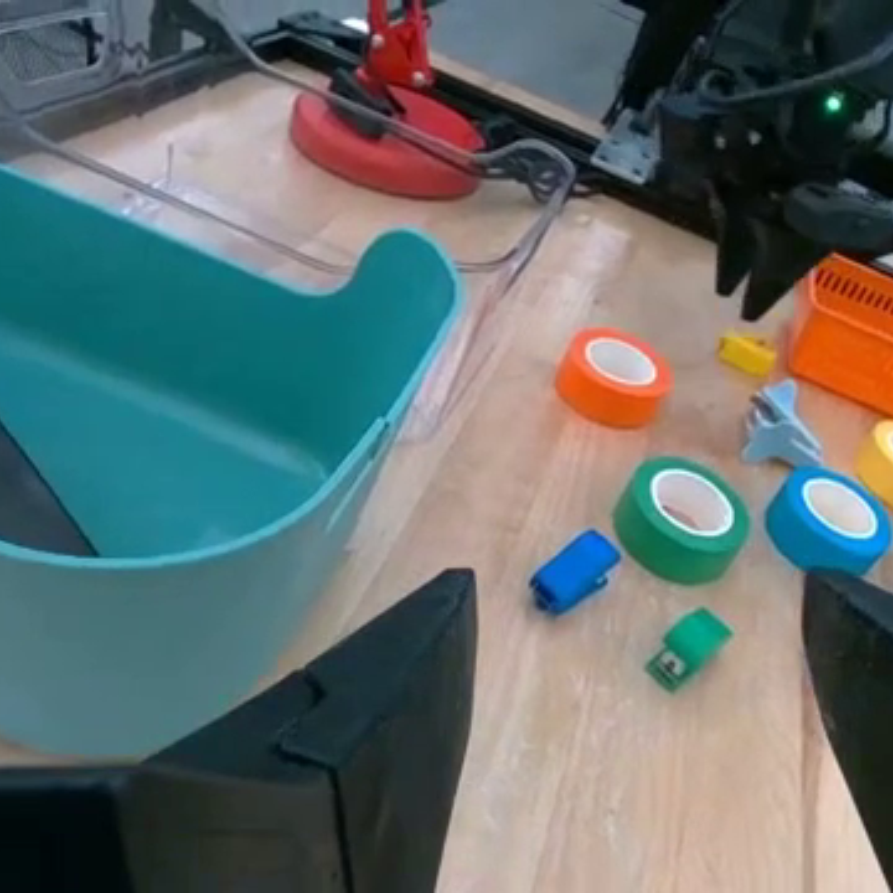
<question>Scrolling through this picture from its lower end, which of the green tape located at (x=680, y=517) or the small yellow block located at (x=745, y=350) do you come across first?</question>
<answer>The green tape</answer>
<question>In the camera view, which side of the green tape, right or left, faces away from the gripper?</question>
<answer>Right</answer>
<question>Viewed in portrait after a clockwise quarter-turn, does the green tape lie toward the bottom or top?</question>
<answer>Bottom</answer>
